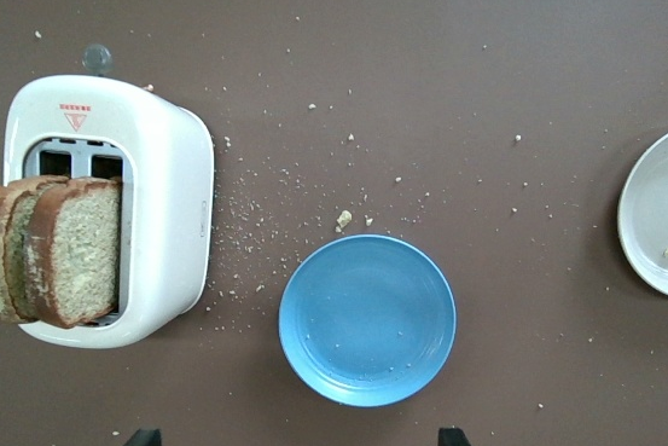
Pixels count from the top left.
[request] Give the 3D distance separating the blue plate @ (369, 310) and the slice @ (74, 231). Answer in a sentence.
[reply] Between the blue plate @ (369, 310) and the slice @ (74, 231), the distance is 0.319 metres.
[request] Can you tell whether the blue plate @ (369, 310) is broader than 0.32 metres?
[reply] Nope
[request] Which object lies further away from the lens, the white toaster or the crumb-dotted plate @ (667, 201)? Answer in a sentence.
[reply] Comparing the crumb-dotted plate @ (667, 201) and the white toaster, the more distant object is the crumb-dotted plate.
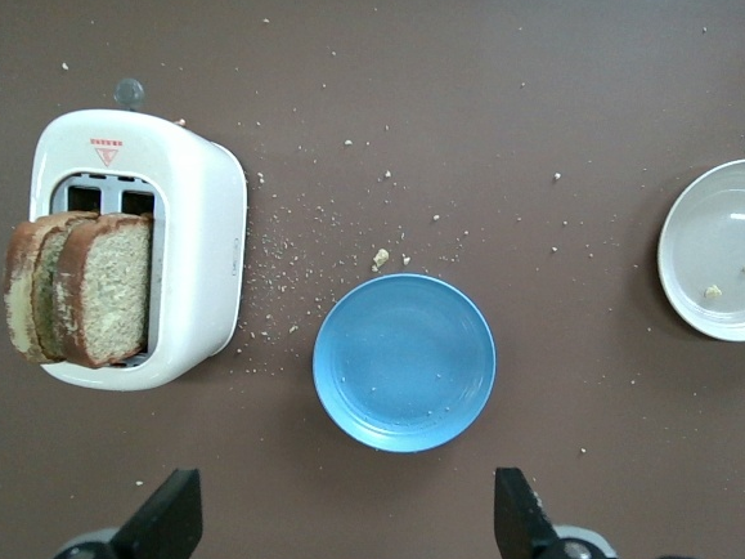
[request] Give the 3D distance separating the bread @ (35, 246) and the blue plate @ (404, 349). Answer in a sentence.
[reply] Between the bread @ (35, 246) and the blue plate @ (404, 349), the distance is 0.357 metres.
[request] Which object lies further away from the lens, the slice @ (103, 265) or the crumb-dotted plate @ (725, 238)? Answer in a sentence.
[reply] Comparing the crumb-dotted plate @ (725, 238) and the slice @ (103, 265), the more distant object is the crumb-dotted plate.
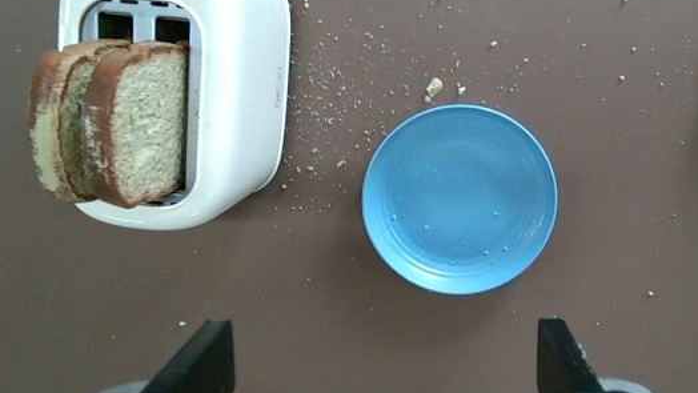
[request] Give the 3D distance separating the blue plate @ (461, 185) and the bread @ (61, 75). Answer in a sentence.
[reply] Between the blue plate @ (461, 185) and the bread @ (61, 75), the distance is 0.359 metres.
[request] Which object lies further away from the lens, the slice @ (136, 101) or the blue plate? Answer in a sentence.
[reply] Comparing the blue plate and the slice @ (136, 101), the more distant object is the blue plate.
